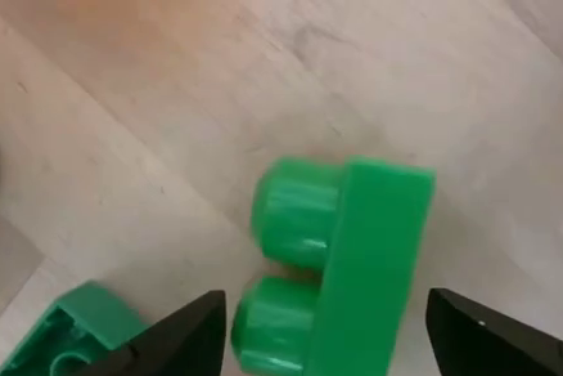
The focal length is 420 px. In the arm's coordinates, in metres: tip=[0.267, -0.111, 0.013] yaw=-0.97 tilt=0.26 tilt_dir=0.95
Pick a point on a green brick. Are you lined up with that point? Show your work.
Green brick: pixel (341, 309)
Spot straight below the gripper: (325, 306)
Gap right in the image ≈ 0.003 m
Gap up in the image ≈ 0.004 m
Image right, in the arm's axes = (cos(yaw), sin(yaw)) = (cos(-0.97), sin(-0.97)) = (0.565, -0.825)
Image up, in the arm's axes = (-sin(yaw), cos(yaw)) = (0.825, 0.565)
Move = gap right × image right + gap up × image up = 0.003 × (0.565, -0.825) + 0.004 × (0.825, 0.565) = (0.005, 0.000) m
Target = tip + move = (0.267, -0.111) + (0.005, 0.000) = (0.272, -0.111) m
Distance to move = √(0.005² + 0.000²) = 0.005 m
Lined up (within 0.02 m)? 0.005 < 0.02, so yes
